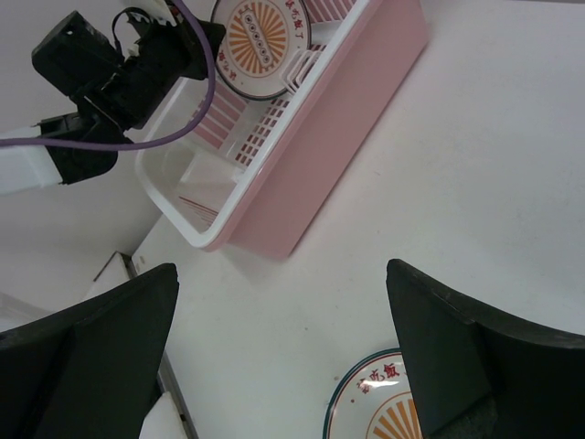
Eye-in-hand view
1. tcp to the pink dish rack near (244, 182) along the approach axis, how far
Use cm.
19.6 centimetres.
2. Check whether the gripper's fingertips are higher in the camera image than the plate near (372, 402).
Yes.
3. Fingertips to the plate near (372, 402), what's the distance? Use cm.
27.3 centimetres.
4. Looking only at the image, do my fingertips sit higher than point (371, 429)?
Yes.
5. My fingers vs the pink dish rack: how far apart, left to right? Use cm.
Left by 4.6 centimetres.
